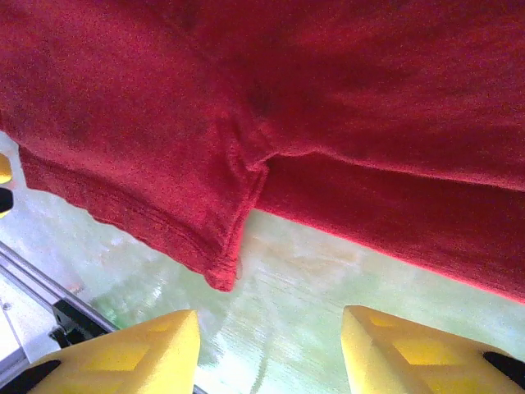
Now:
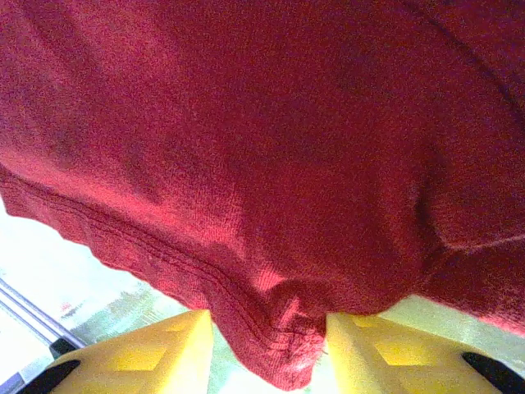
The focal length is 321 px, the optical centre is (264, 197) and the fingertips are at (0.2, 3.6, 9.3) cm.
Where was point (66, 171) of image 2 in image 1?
[72, 149]
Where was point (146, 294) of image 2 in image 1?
[127, 245]
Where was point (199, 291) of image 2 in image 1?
[158, 231]
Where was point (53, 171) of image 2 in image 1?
[64, 150]
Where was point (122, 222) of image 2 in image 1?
[109, 186]
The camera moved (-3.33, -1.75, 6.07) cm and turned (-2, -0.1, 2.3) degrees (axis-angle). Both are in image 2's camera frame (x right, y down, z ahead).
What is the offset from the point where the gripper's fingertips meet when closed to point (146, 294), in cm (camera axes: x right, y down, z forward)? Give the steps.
Match in image 1: (127, 245)
Lens distortion: small
Without the rotation = (127, 245) rotated by (2, 0.1, -2.3) degrees = (130, 239)
Disparity in y = 239 - 294 = -55 px
Pixels from centre = 239 - 197 = 42 px
Depth = (focal length · move down - pixels from centre · move ahead) / disparity = (321 · (-1.75) - 42 · 6.07) / (-55) = (-561.75 - 254.94) / (-55) = -816.69 / (-55) = 14.8 cm
Right of the camera = (x - centre x) · depth / focal length = (146 - 264) · 14.8 / 321 = -5.4 cm
Down from the camera = (y - centre y) · depth / focal length = (294 - 197) · 14.8 / 321 = 4.5 cm
Offset = (right, down, depth) - fingertips = (-5.4, 4.5, 14.8) - (0.2, 3.6, 9.3) = (-5.6, 0.9, 5.5) cm
Would closing now pinch that exact spot? no
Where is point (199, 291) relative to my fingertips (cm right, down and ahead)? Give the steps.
Match in image 1: (158, 231)
Lens distortion: small
Without the rotation = (158, 231) rotated by (2, 0.1, -2.3) degrees = (160, 224)
Disparity in y = 224 - 291 = -67 px
Pixels from centre = 224 - 197 = 27 px
Depth = (focal length · move down - pixels from centre · move ahead) / disparity = (321 · (-1.75) - 27 · 6.07) / (-67) = (-561.75 - 163.89) / (-67) = -725.64 / (-67) = 10.8 cm
Right of the camera = (x - centre x) · depth / focal length = (199 - 264) · 10.8 / 321 = -2.2 cm
Down from the camera = (y - centre y) · depth / focal length = (291 - 197) · 10.8 / 321 = 3.2 cm
Offset = (right, down, depth) - fingertips = (-2.2, 3.2, 10.8) - (0.2, 3.6, 9.3) = (-2.4, -0.4, 1.5) cm
Would closing now pinch that exact spot? no
